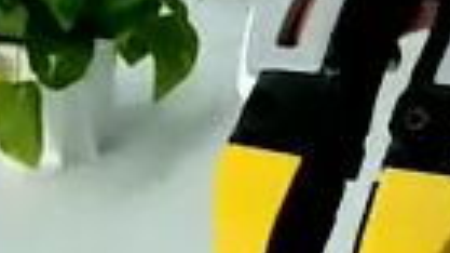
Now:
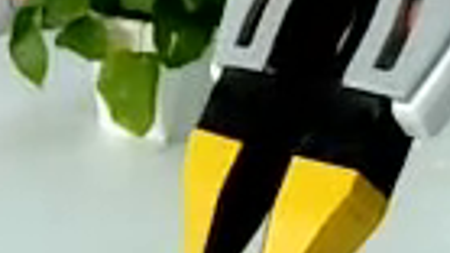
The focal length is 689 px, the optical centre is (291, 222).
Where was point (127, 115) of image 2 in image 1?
[15, 146]
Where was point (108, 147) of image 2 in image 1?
[6, 181]
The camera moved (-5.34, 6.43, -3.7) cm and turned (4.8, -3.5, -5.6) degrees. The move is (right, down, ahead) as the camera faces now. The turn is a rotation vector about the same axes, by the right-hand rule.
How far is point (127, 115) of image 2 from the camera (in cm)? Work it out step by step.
In image 1: (15, 146)
Lens distortion: too large to triangulate
Depth ~ 67.2 cm
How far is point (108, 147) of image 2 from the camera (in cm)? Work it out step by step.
In image 1: (6, 181)
Lens distortion: too large to triangulate
Depth ~ 70.3 cm
